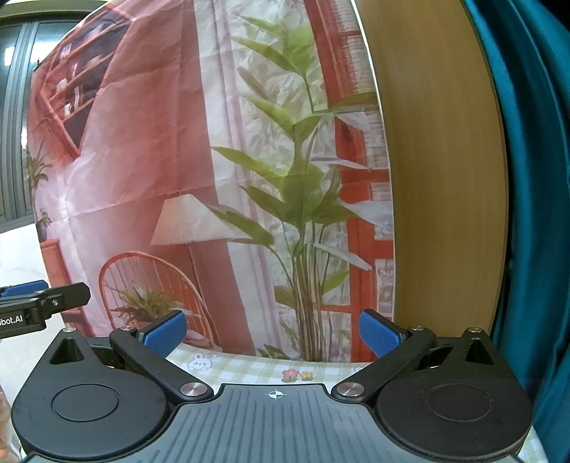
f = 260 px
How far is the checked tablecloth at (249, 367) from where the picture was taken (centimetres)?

67

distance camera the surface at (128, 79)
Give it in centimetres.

55

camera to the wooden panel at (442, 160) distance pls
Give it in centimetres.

49

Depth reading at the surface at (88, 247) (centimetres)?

72

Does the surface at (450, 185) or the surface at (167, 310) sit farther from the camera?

surface at (167, 310)

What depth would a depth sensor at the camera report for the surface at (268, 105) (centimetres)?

52

